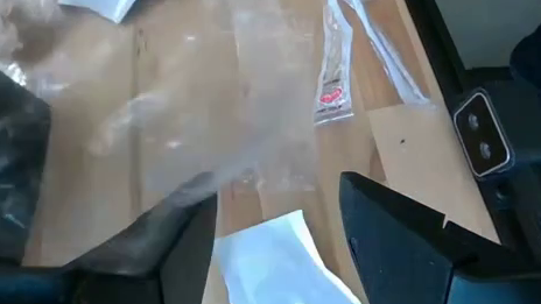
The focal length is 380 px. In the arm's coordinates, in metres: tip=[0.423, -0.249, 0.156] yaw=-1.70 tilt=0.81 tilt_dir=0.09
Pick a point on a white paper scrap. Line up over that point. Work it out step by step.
White paper scrap: at (280, 273)
Spot straight below the gripper: (310, 250)
Offset right in the image ≈ -0.020 m
Offset up in the image ≈ -0.014 m
Image right, in the arm's axes = (cos(yaw), sin(yaw)) = (cos(-1.70), sin(-1.70)) = (-0.129, -0.992)
Image up, in the arm's axes = (-sin(yaw), cos(yaw)) = (0.992, -0.129)
Move = offset right × image right + offset up × image up = -0.020 × (-0.129, -0.992) + (-0.014) × (0.992, -0.129) = (-0.011, 0.022) m
New position = tip + move = (0.423, -0.249) + (-0.011, 0.022) = (0.412, -0.227) m
Length of the move = √((-0.011)² + 0.022²) = 0.025 m
Already lined up (within 0.02 m)? 0.025 ≥ 0.02, so no
